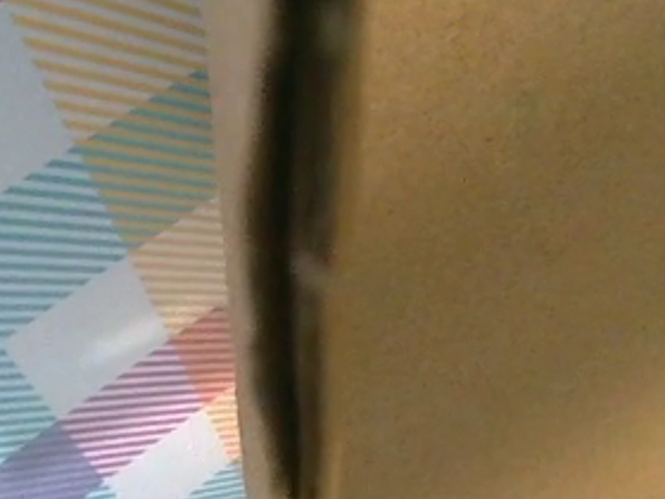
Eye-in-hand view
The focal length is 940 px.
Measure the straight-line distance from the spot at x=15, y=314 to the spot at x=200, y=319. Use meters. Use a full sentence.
Measured in 3D, the distance from the spot at x=15, y=314 to the spot at x=200, y=319 is 0.138 meters.

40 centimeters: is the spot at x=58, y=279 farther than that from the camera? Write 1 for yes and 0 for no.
1

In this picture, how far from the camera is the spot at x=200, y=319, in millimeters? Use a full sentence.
The spot at x=200, y=319 lies at roughly 610 millimeters from the camera.

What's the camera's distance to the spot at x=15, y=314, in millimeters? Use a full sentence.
The distance from the camera to the spot at x=15, y=314 is 504 millimeters.

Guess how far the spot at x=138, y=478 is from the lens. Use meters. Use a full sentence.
From where the picture was taken, the spot at x=138, y=478 is about 0.667 meters away.

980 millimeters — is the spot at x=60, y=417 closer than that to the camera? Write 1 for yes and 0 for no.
1

